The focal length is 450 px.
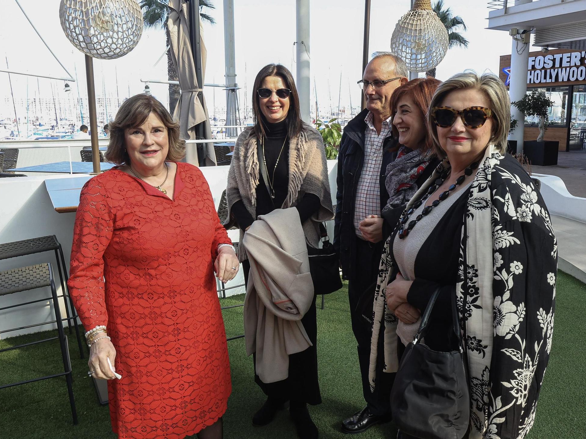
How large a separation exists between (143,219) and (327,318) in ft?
9.06

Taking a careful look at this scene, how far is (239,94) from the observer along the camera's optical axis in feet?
41.6

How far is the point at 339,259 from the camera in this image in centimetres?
264

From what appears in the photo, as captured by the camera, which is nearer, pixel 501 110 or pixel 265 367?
pixel 501 110

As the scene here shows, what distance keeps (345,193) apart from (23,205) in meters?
2.78

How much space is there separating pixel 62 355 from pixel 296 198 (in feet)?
5.54

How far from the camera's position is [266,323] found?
2.41 m

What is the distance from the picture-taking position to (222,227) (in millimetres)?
2107

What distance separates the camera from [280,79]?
2.39 metres

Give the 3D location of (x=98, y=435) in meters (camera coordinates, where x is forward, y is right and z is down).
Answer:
(2.65, -1.14, 1.27)

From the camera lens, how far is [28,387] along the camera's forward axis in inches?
124

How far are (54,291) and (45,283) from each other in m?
0.18

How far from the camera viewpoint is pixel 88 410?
291 centimetres

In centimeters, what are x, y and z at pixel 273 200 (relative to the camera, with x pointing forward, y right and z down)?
(251, -11, -11)

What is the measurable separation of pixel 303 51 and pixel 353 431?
16.9 ft

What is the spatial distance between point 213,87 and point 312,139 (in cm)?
635

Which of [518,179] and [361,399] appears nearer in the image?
[518,179]

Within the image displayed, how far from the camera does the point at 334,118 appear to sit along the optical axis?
6.49 meters

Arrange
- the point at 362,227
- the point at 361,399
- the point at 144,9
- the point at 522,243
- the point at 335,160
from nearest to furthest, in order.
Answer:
the point at 522,243, the point at 362,227, the point at 361,399, the point at 335,160, the point at 144,9

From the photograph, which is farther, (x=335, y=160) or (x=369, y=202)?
(x=335, y=160)

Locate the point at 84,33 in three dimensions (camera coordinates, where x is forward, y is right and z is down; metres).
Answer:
(3.42, -1.58, -1.41)

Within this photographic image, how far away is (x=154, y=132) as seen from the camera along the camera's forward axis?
1.83 meters

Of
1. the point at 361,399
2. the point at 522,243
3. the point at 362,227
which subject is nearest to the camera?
the point at 522,243
